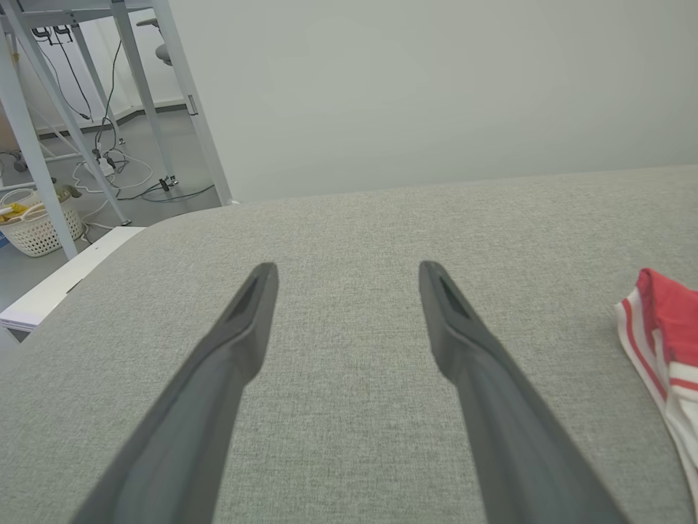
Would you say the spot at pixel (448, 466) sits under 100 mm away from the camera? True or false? false
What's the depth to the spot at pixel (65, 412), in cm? 23.0
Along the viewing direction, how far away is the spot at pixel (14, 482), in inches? 7.7
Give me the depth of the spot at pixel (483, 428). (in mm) 68
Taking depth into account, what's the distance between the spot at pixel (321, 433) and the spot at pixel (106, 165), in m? 2.104
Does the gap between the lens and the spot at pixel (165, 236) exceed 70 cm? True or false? false
